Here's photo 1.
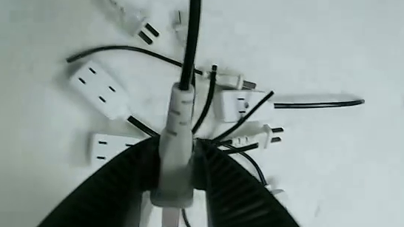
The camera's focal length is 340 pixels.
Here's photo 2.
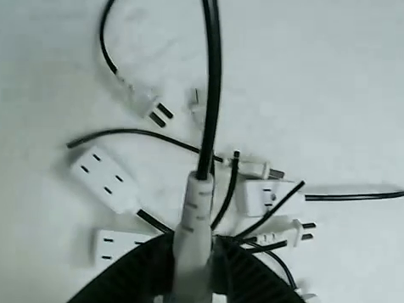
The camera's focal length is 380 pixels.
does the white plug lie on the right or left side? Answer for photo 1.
left
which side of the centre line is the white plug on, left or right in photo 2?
left
